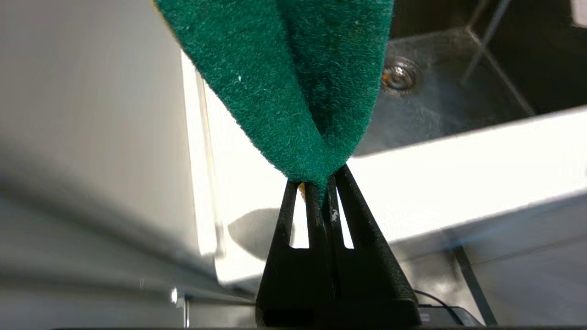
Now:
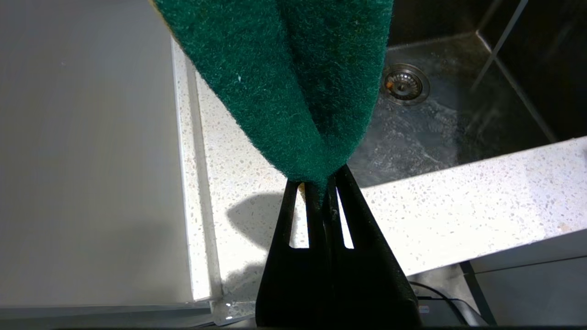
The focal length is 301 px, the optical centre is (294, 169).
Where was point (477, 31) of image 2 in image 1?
[467, 26]
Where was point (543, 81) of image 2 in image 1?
[530, 71]
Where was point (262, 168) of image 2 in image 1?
hidden
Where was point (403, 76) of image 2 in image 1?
[397, 68]
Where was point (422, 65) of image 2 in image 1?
[415, 58]
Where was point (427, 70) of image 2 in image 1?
[420, 63]
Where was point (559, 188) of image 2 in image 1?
[541, 158]
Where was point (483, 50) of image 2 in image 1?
[473, 43]
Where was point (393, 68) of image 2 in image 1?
[388, 60]
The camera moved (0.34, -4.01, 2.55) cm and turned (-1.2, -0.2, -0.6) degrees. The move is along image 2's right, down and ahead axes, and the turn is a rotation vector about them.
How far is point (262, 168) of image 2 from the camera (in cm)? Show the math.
In image 1: hidden, so can't triangulate
Depth ~ 36.1 cm
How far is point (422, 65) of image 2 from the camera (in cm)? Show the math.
In image 1: (415, 58)
Lens distortion: small
With the camera's turn undone = (415, 58) rotated by (1.2, 0.2, 0.6) degrees = (418, 52)
Parallax in y = 52 - 65 = -13 px
Pixels from centre = 52 - 169 = -117 px
Depth = (focal length * move down - pixels from centre * move ahead) / parallax = (301 * (-4.01) - (-117) * 2.55) / (-13) = (-1207.01 - (-298.35)) / (-13) = -908.66 / (-13) = 69.9 cm
